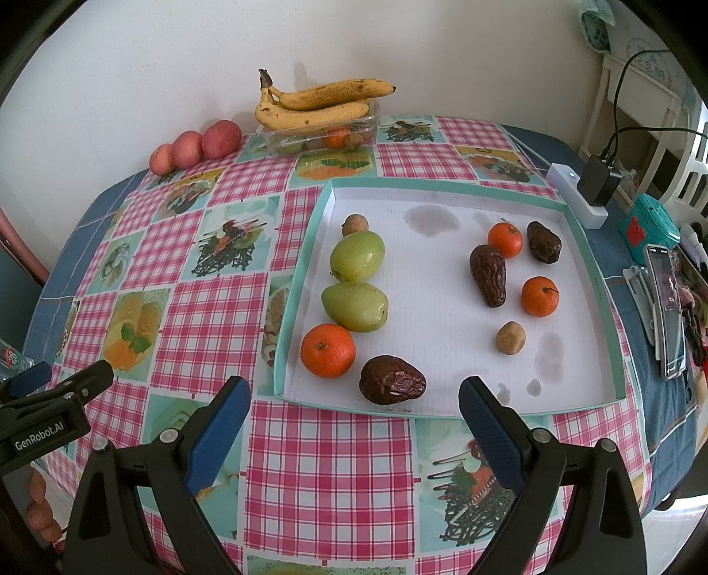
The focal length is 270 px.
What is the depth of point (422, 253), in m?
0.254
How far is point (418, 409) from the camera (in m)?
0.187
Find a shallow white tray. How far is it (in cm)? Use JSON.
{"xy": [442, 411], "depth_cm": 18.4}
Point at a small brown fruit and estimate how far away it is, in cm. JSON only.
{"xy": [355, 224], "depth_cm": 25.0}
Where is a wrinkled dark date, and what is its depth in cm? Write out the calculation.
Pixel: (392, 380)
Opposite edges: (358, 385), (421, 373)
Apparent span = √((421 − 358)² + (385 − 373)²) = 64 px
True span ≈ 4.4 cm
Depth = focal length × true span / apparent span = 270 × 4.4 / 64 = 18.6 cm
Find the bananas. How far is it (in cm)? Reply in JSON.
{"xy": [319, 103], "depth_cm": 33.8}
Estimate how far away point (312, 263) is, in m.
0.250
